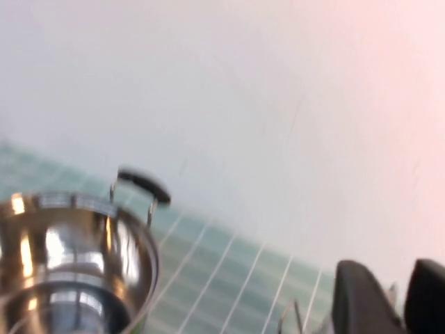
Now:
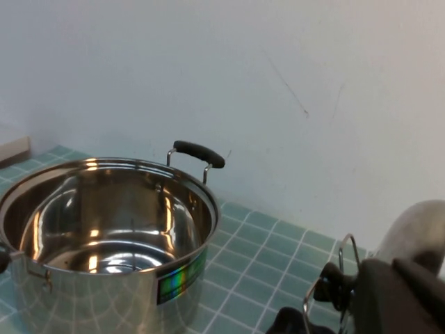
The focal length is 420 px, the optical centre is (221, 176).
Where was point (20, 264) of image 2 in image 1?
out of view
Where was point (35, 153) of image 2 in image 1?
out of view
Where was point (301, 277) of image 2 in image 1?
[251, 311]
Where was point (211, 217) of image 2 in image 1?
[152, 271]
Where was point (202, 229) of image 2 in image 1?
[144, 279]
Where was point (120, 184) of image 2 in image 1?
[58, 221]
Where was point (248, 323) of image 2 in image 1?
out of view
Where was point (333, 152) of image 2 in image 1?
[289, 178]
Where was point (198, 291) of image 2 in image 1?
out of view
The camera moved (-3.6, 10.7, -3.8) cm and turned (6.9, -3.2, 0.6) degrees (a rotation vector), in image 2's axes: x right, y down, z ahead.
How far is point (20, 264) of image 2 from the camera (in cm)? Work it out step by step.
Same point in image 1: out of view, so can't triangulate
Estimated depth ≈ 36.6 cm
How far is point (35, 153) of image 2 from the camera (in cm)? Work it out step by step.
Same point in image 1: out of view, so can't triangulate
Estimated depth ≈ 77.4 cm
